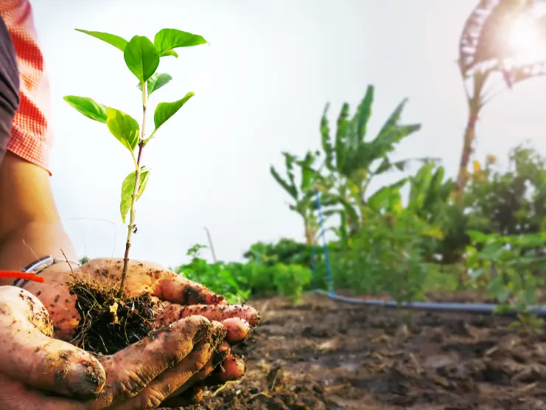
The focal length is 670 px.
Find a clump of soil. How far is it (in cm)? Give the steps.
Location: (110, 316)
Endpoints: (76, 304), (150, 330)
Apparent size = √((150 − 76)² + (330 − 304)²) = 78 px
Actual size ≈ 5.6 cm
Distance from the camera = focal length × actual size / apparent size = 670 × 5.6 / 78 = 48.1 cm
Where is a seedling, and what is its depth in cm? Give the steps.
Location: (135, 146)
Endpoints: (106, 349), (146, 37)
Apparent size = √((146 − 106)² + (349 − 37)²) = 315 px
Actual size ≈ 20.8 cm
Distance from the camera = focal length × actual size / apparent size = 670 × 20.8 / 315 = 44.2 cm
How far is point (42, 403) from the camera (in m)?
0.36
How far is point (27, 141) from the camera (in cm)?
61.8
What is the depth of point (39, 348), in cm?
35.6
